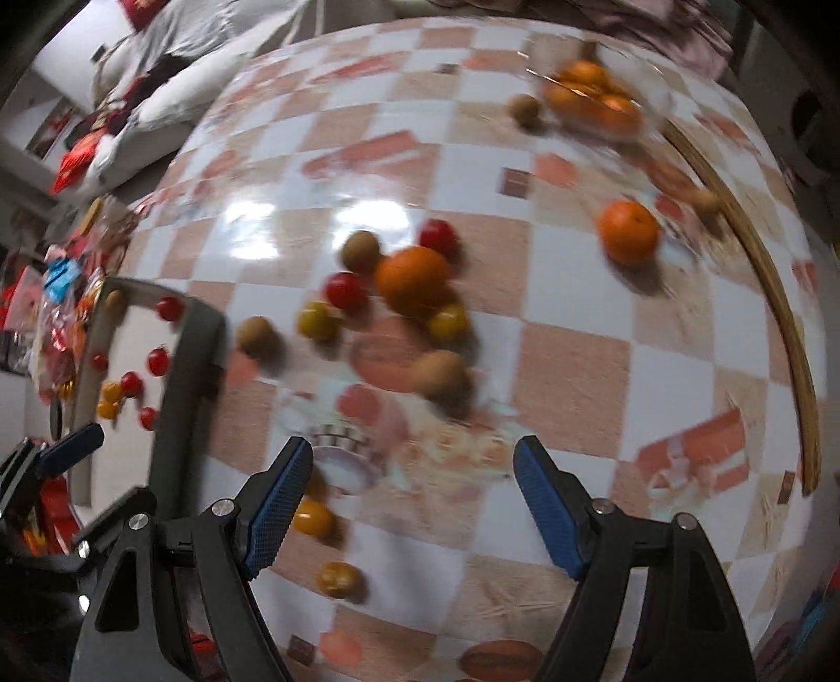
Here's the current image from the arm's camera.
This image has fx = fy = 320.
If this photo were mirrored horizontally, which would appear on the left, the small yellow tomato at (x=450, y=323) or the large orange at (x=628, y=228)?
the large orange
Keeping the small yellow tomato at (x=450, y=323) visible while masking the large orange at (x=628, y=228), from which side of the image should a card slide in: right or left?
right
